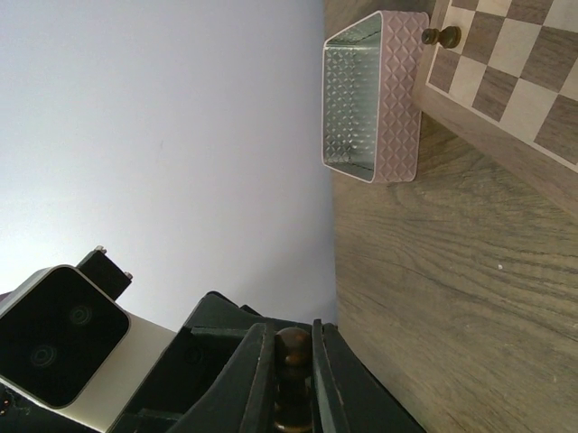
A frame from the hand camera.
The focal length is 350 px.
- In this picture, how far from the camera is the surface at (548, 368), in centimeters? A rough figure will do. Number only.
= 25
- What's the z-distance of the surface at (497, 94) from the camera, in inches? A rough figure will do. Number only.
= 9
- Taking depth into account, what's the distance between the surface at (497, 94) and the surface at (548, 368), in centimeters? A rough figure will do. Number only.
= 20
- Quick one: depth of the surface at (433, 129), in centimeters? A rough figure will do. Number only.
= 35
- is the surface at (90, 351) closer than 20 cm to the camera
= Yes.
